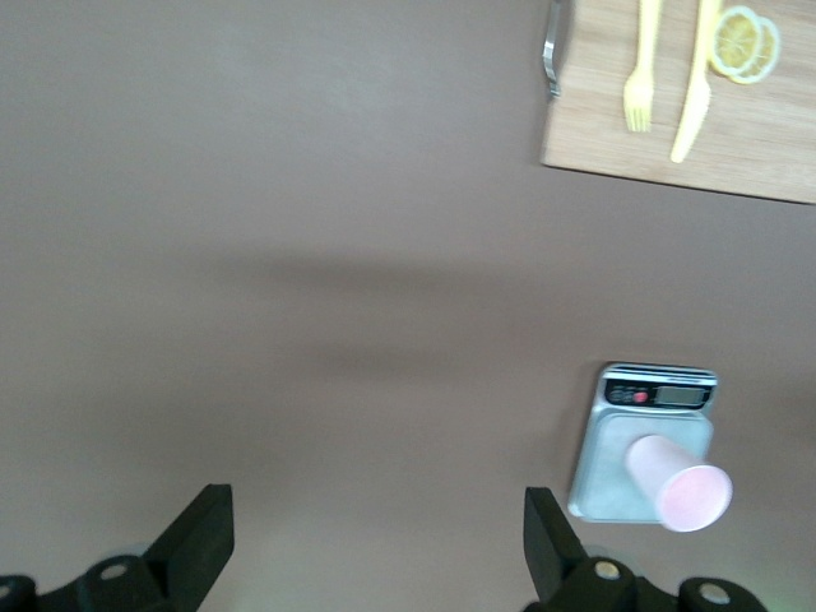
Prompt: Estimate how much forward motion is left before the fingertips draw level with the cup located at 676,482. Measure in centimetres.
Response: That'd be 30.7 centimetres.

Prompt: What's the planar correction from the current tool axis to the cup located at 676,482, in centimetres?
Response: It's 26.9 centimetres right and 13.3 centimetres down.

